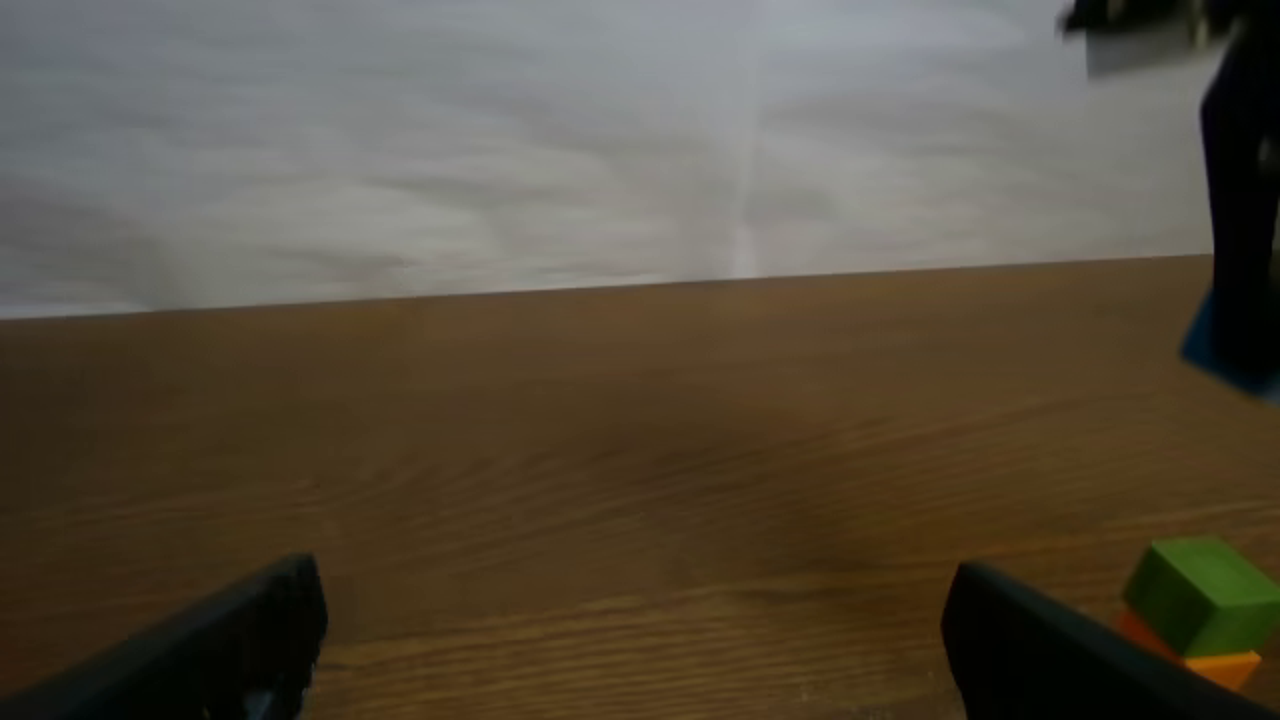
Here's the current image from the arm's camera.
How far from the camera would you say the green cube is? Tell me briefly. From the viewpoint of this photo, the green cube is 21.0cm away.
